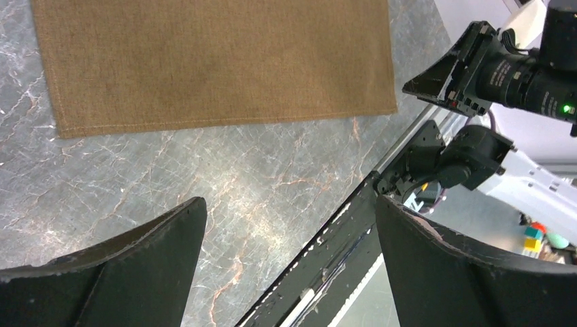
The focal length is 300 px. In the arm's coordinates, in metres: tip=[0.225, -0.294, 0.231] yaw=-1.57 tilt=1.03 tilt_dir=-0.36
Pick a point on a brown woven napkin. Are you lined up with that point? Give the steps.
Brown woven napkin: pixel (167, 64)
Going straight down, the gripper lands at: (194, 188)
Offset right in the picture ~ -0.032 m
Offset up in the picture ~ 0.137 m
Picture right, in the arm's axes = (cos(yaw), sin(yaw)) = (cos(-1.57), sin(-1.57)) = (0.001, -1.000)
Picture up, in the arm's axes = (-sin(yaw), cos(yaw)) = (1.000, 0.001)
Move = offset right * picture right + offset up * picture up = -0.032 * (0.001, -1.000) + 0.137 * (1.000, 0.001) = (0.137, 0.032) m
Target = tip + move = (0.225, -0.294) + (0.137, 0.032) = (0.362, -0.262) m
Length of the move = sqrt(0.137**2 + 0.032**2) = 0.141 m
Lined up (within 0.02 m)? 0.141 >= 0.02, so no
